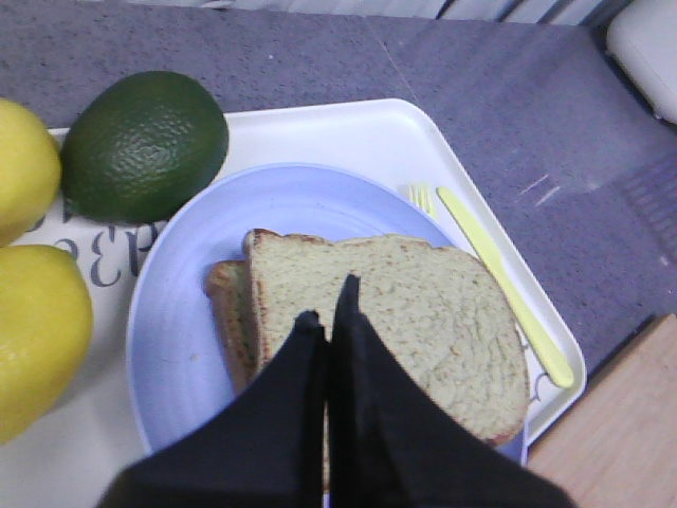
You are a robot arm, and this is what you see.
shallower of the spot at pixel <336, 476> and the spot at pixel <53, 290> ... the spot at pixel <336, 476>
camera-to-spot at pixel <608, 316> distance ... 18.2 inches
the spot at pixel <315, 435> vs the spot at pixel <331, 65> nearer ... the spot at pixel <315, 435>
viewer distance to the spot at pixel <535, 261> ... 17.8 inches
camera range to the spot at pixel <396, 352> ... 9.6 inches
